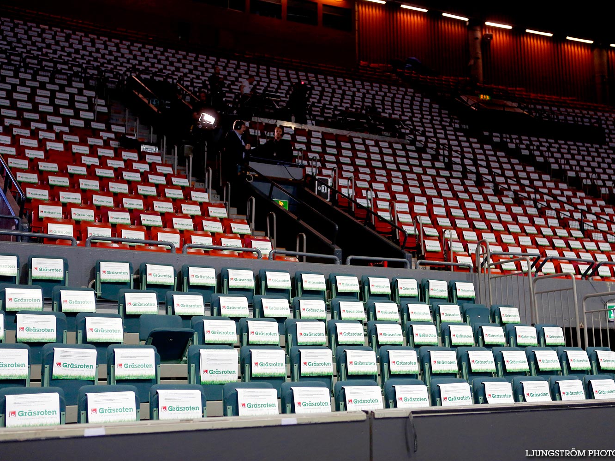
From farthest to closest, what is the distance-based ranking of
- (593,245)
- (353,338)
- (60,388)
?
1. (593,245)
2. (353,338)
3. (60,388)

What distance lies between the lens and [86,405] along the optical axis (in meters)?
3.66

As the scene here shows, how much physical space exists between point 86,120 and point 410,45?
15.4 metres

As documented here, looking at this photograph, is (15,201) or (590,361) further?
(15,201)

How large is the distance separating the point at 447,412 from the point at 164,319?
9.01 feet

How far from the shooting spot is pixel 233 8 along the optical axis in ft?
70.1

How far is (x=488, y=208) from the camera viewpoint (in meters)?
12.4

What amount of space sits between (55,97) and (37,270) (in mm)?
7619

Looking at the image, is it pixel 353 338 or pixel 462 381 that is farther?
pixel 353 338

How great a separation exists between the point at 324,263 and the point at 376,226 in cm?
138

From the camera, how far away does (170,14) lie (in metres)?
20.5

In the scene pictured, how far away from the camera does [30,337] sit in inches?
193

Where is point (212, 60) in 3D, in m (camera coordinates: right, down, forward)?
(-2.81, -5.05, 19.29)

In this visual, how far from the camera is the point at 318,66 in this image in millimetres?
21653

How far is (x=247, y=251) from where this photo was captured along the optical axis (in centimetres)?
825

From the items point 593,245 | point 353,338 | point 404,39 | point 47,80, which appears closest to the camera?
point 353,338

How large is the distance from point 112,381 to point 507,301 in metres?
5.24

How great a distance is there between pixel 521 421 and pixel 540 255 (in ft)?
16.5

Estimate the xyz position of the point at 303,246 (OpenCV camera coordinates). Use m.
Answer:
(-0.05, 0.23, 9.14)

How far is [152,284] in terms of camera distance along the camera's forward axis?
6512 millimetres

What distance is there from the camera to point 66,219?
788 centimetres

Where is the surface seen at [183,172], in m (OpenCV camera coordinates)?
(-2.16, -1.01, 11.38)
